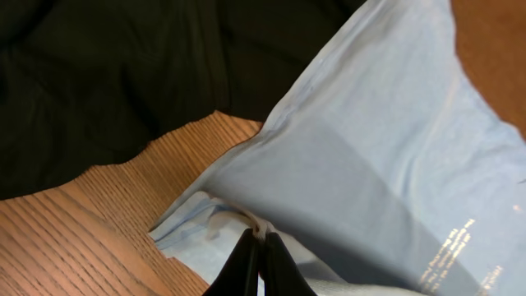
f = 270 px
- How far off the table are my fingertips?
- 15.4 cm
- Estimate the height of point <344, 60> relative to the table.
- 2.1 cm
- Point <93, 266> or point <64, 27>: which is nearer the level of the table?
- point <93, 266>
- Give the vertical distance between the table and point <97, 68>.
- 4.2 cm
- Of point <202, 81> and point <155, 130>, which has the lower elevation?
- point <155, 130>
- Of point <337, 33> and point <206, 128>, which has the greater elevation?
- point <337, 33>
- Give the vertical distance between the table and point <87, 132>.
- 3.2 cm
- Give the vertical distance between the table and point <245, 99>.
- 2.4 cm
